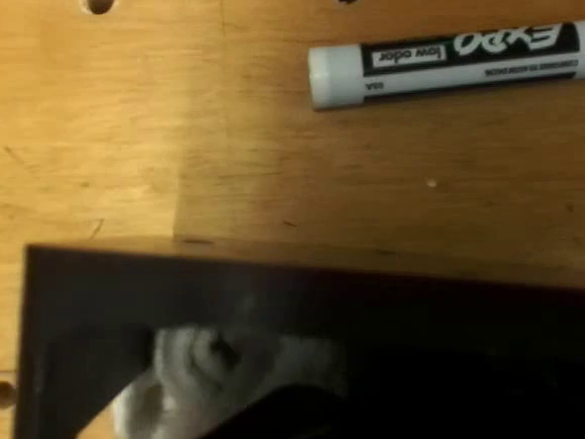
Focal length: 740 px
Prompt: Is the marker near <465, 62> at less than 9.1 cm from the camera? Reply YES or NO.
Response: NO

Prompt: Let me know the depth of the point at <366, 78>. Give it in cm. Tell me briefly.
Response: The depth is 21.9 cm.

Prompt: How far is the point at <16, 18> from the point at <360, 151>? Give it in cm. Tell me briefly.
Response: Looks like 11.9 cm.

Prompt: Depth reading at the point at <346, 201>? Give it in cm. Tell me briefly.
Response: That's 23.6 cm.

